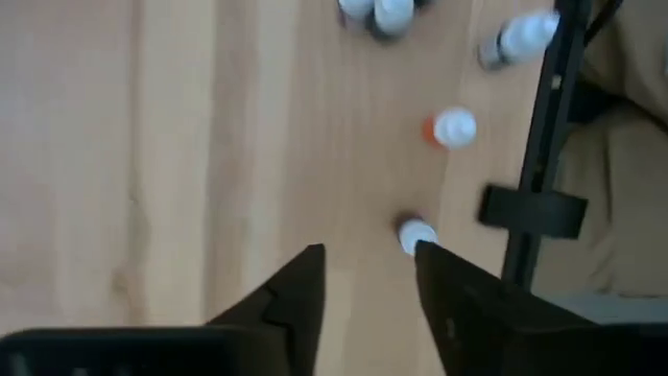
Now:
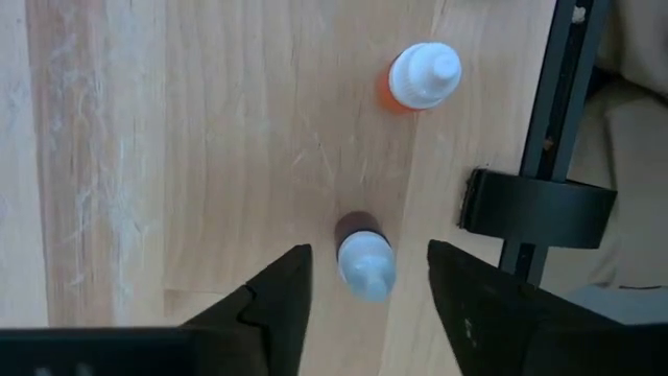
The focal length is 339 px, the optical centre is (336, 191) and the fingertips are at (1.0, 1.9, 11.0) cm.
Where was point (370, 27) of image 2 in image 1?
[418, 95]
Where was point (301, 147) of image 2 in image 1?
[373, 167]
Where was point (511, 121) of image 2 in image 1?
[512, 152]
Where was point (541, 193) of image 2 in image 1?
[532, 201]
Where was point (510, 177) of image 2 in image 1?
[511, 191]
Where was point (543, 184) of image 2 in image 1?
[534, 195]
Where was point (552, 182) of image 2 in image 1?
[541, 194]
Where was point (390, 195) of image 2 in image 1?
[430, 200]
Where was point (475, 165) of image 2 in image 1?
[488, 182]
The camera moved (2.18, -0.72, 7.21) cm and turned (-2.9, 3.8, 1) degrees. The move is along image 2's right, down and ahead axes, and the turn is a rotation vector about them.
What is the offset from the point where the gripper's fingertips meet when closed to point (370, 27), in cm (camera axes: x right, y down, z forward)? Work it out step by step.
In image 1: (418, 95)
Lens distortion: small
Corrected for the turn = (418, 95) rotated by (2.9, -3.8, -1) degrees = (394, 76)
Parallax in y = 76 - 27 = 49 px
Pixels from centre = 76 - 191 = -115 px
Depth = (focal length * move down - pixels from centre * move ahead) / parallax = (339 * (-0.72) - (-115) * 7.21) / 49 = (-244.08 - (-829.15)) / 49 = 585.07 / 49 = 11.9 cm
Right of the camera = (x - centre x) * depth / focal length = (370 - 336) * 11.9 / 339 = 1.2 cm
Down from the camera = (y - centre y) * depth / focal length = (27 - 191) * 11.9 / 339 = -5.8 cm
Offset = (right, down, depth) - fingertips = (1.2, -5.8, 11.9) - (1.0, 1.9, 11.0) = (0.2, -7.7, 0.9) cm
Would closing now pinch that exact spot? no
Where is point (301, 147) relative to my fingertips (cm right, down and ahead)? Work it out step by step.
In image 1: (373, 167)
Lens distortion: small
Corrected for the turn = (373, 167) rotated by (2.9, -3.8, -1) degrees = (350, 149)
Parallax in x = 350 - 301 = 49 px
Pixels from centre = 350 - 336 = 14 px
Depth = (focal length * move right - pixels from centre * move ahead) / parallax = (339 * 2.18 - 14 * 7.21) / 49 = (739.02 - 100.94) / 49 = 638.08 / 49 = 13.0 cm
Right of the camera = (x - centre x) * depth / focal length = (301 - 336) * 13.0 / 339 = -1.3 cm
Down from the camera = (y - centre y) * depth / focal length = (147 - 191) * 13.0 / 339 = -1.7 cm
Offset = (right, down, depth) - fingertips = (-1.3, -1.7, 13.0) - (1.0, 1.9, 11.0) = (-2.3, -3.6, 2.0) cm
Would closing now pinch that exact spot? no
